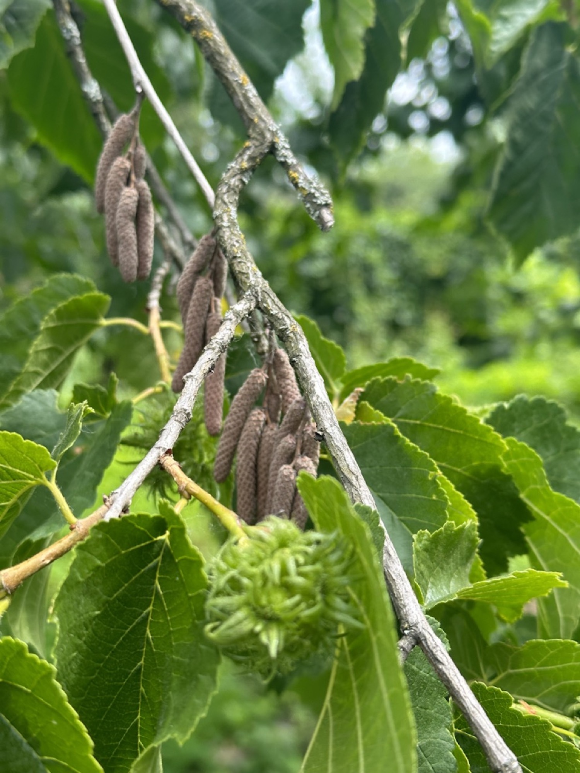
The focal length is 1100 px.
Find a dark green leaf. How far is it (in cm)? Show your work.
Location: (458, 458)
Endpoints: (392, 378), (525, 549)
Size in the image = √((525 − 392)² + (549 − 378)²) = 217 px
Actual size ≈ 7.2 cm
Distance from the camera = focal length × actual size ÷ size in the image = 1100 × 7.2 ÷ 217 = 36.5 cm
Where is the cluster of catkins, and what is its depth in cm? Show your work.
Location: (202, 322)
Endpoints: (201, 237), (210, 433)
Size in the image = √((210 − 201)² + (433 − 237)²) = 196 px
Actual size ≈ 5.8 cm
Distance from the camera = focal length × actual size ÷ size in the image = 1100 × 5.8 ÷ 196 = 32.6 cm
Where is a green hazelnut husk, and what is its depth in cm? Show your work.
Location: (279, 596)
Endpoints: (226, 654), (336, 534)
Size in the image = √((336 − 226)² + (654 − 534)²) = 163 px
Actual size ≈ 3.7 cm
Distance from the camera = focal length × actual size ÷ size in the image = 1100 × 3.7 ÷ 163 = 25.0 cm
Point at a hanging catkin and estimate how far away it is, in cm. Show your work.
Location: (214, 378)
Endpoints: (212, 433), (215, 297)
Size in the image = √((215 − 212)² + (433 − 297)²) = 136 px
Actual size ≈ 4.0 cm
Distance from the camera = focal length × actual size ÷ size in the image = 1100 × 4.0 ÷ 136 = 32.4 cm
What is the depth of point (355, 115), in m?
0.486
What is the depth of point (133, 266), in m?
0.350
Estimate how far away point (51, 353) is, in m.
0.415
